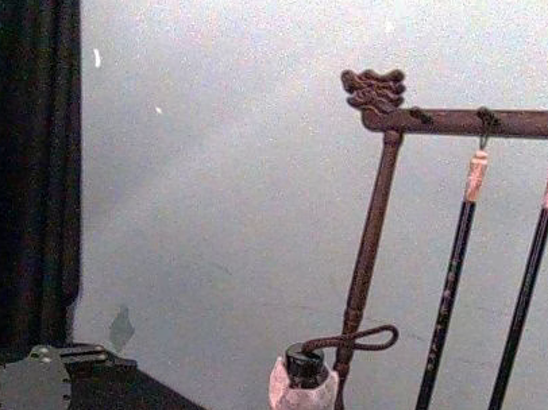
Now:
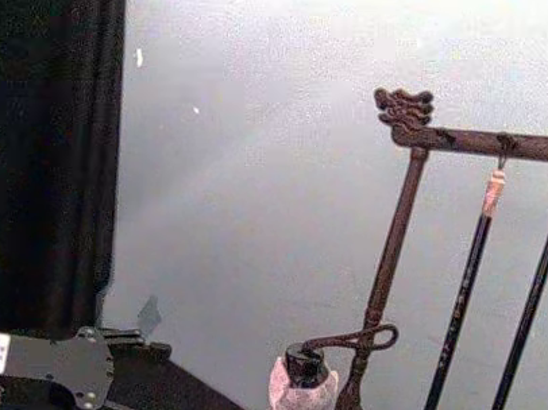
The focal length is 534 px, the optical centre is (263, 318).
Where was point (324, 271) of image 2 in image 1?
[300, 272]
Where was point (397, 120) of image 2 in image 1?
[367, 103]
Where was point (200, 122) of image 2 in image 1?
[164, 122]
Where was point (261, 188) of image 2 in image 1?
[230, 187]
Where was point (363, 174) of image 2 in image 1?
[336, 167]
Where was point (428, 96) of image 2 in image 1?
[399, 75]
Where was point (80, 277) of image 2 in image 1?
[47, 290]
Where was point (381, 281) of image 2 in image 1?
[359, 278]
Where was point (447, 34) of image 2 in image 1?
[416, 13]
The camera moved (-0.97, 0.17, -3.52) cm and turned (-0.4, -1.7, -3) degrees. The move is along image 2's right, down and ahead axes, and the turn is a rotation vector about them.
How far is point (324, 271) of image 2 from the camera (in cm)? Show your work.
Match in image 1: (300, 272)
Lens distortion: small
Corrected for the turn = (300, 272) rotated by (0.4, 1.7, 3) degrees = (318, 271)
Disparity in x = 318 - 324 = -6 px, too small to triangulate
Estimated depth ~ 60.3 cm
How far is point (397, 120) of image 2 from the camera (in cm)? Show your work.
Match in image 1: (367, 103)
Lens distortion: small
Corrected for the turn = (367, 103) rotated by (0.4, 1.7, 3) degrees = (395, 103)
Disparity in y = 103 - 120 = -17 px
Pixels from centre = 103 - 318 = -215 px
Depth = (focal length * move down - pixels from centre * move ahead) / disparity = (534 * 0.17 - (-215) * (-3.52)) / (-17) = (90.78 - 756.8) / (-17) = -666.02 / (-17) = 39.2 cm
